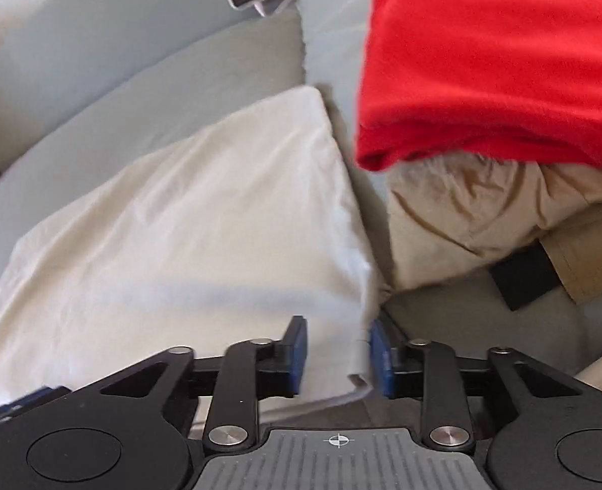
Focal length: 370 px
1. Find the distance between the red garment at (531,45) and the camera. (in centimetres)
I'd say 12.1 centimeters.
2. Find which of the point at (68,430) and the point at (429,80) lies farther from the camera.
I think the point at (429,80).
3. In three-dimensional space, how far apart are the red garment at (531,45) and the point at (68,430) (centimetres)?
19.7 centimeters
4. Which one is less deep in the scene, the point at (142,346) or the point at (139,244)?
Pretty sure it's the point at (142,346).
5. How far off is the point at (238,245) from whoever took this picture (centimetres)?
The depth is 24.1 centimeters.
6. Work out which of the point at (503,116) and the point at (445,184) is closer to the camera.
Looks like the point at (503,116).
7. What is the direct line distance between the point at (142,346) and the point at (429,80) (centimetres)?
22.2 centimeters
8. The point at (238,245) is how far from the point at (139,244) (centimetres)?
Around 10.6 centimeters.
